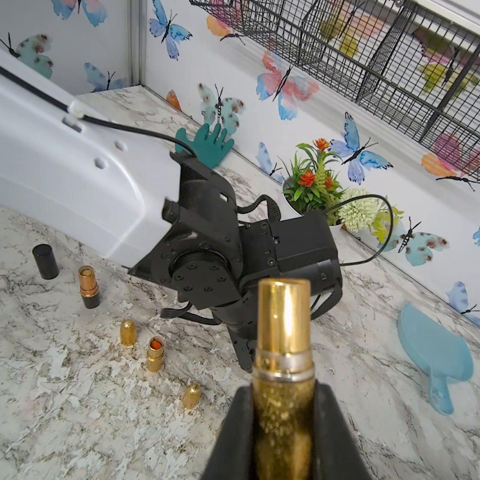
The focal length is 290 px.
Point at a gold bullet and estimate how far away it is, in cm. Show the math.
Location: (283, 362)
Edges: (252, 388), (313, 389)
Size in the image = sqrt((313 - 252)^2 + (389 - 388)^2) = 61 px
Actual size ≈ 1.7 cm
Depth = focal length * actual size / size in the image = 290 * 1.7 / 61 = 8.1 cm
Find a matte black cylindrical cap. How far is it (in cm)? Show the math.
Location: (44, 256)
Edges: (40, 244), (51, 279)
Size in the image = sqrt((51 - 40)^2 + (279 - 244)^2) = 37 px
Actual size ≈ 4.7 cm
Depth = focal length * actual size / size in the image = 290 * 4.7 / 37 = 36.8 cm
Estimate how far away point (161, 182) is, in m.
0.147
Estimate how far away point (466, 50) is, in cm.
42.7
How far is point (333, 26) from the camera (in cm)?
52.6
